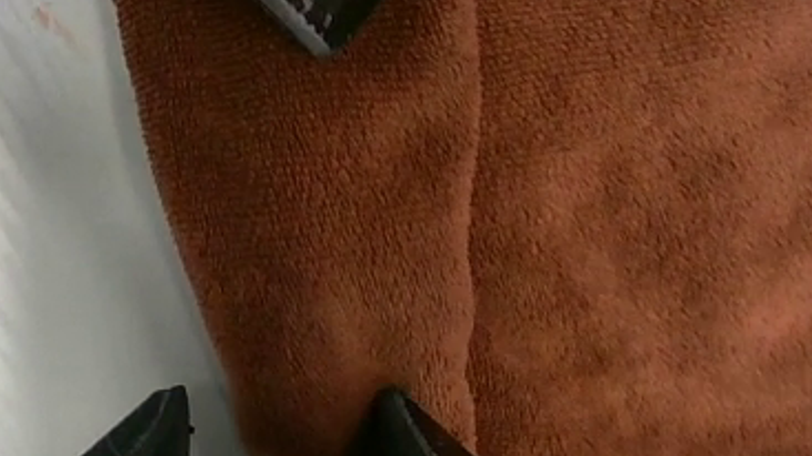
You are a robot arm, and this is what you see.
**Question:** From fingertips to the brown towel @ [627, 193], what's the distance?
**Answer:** 71 mm

